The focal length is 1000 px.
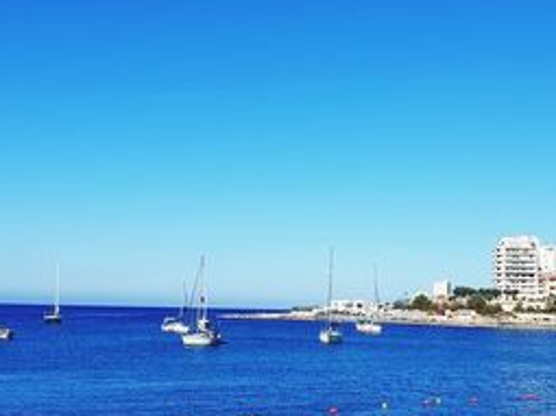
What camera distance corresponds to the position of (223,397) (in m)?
67.8

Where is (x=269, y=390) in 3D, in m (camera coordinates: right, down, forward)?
(-0.61, 13.40, 72.97)

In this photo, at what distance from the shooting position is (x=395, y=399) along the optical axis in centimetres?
6783

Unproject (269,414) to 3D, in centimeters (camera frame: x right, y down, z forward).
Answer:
(-49, 1220, 5874)

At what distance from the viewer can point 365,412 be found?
198 feet

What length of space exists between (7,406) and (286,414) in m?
17.2

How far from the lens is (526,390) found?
76069 mm

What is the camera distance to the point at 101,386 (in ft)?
244

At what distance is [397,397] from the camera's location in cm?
6925

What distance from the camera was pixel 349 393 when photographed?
237 ft

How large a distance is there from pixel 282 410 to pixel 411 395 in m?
13.8

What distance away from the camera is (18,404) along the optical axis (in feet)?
207

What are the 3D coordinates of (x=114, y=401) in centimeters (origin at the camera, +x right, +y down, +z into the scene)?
(-1048, 1251, 6479)

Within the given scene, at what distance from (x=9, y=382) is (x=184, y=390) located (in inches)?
576

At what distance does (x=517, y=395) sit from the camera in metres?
72.7
